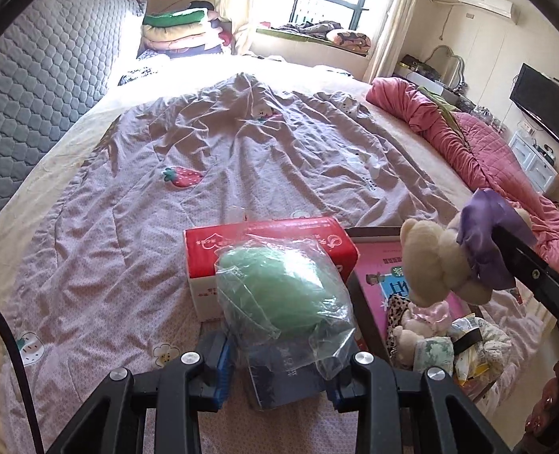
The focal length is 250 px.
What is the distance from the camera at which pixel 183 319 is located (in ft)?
0.81

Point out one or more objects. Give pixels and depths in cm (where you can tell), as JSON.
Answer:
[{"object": "bagged green sponge", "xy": [281, 285], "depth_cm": 9.4}, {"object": "brown cardboard tray", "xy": [365, 289]}]

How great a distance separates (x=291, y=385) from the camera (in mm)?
171

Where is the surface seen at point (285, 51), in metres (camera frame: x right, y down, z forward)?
(0.074, -2.000, 2.261)

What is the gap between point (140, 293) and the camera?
0.820 ft

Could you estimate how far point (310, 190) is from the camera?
0.44m

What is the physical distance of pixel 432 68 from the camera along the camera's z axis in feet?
7.69

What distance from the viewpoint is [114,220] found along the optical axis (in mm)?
312

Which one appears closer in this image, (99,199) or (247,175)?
(99,199)

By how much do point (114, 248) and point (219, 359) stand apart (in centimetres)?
29.2

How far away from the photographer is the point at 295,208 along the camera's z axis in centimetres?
40.9

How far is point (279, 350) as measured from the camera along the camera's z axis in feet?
0.28

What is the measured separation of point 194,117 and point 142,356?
19.92 inches

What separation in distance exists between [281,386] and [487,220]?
0.19 meters

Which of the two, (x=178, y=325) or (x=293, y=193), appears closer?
(x=178, y=325)

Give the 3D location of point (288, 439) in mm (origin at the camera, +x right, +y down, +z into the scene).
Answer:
(9, 212, 177)

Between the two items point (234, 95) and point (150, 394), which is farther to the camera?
point (234, 95)

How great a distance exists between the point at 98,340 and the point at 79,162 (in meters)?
0.40
